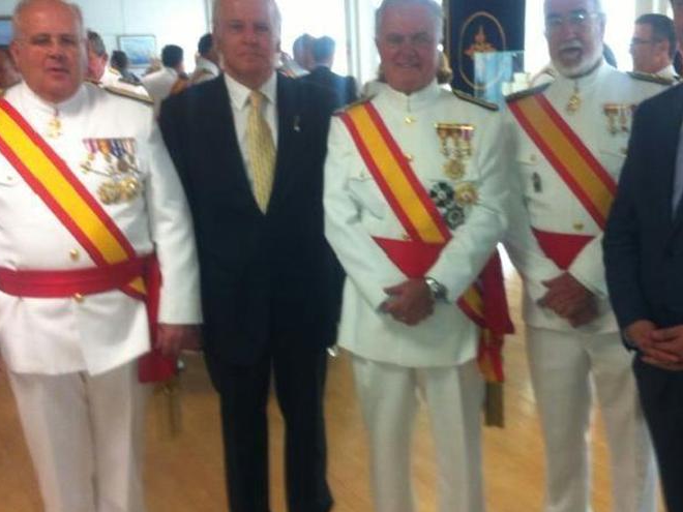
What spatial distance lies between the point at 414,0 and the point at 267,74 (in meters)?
0.43

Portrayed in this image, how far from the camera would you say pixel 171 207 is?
2.06m

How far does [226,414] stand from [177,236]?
546 mm

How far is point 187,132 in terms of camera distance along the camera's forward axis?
2.16m

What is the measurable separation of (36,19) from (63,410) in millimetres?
916

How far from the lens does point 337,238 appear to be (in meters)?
2.08

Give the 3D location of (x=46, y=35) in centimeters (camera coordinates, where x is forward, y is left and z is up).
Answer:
(190, 66, 49)

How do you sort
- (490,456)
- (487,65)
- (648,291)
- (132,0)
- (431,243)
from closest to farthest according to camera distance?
(648,291)
(431,243)
(490,456)
(487,65)
(132,0)

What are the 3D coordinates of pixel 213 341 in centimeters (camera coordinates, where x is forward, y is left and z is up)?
(223, 34, -23)

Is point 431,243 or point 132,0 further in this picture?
point 132,0

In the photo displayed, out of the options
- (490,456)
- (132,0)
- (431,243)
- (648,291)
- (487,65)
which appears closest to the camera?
(648,291)

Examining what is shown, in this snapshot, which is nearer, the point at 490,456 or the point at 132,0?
the point at 490,456

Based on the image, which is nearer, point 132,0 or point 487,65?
point 487,65

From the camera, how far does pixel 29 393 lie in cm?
207

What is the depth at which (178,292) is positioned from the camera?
2056 mm

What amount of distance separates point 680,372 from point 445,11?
4.49 metres

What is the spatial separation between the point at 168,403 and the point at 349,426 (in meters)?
1.10

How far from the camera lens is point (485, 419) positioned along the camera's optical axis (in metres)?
2.26

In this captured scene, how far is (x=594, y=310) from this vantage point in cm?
203

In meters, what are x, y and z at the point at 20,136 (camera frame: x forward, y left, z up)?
(1.95, 0.73, 0.27)

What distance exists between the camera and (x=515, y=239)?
7.11 feet

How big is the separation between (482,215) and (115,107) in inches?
36.3

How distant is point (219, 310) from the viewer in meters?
2.18
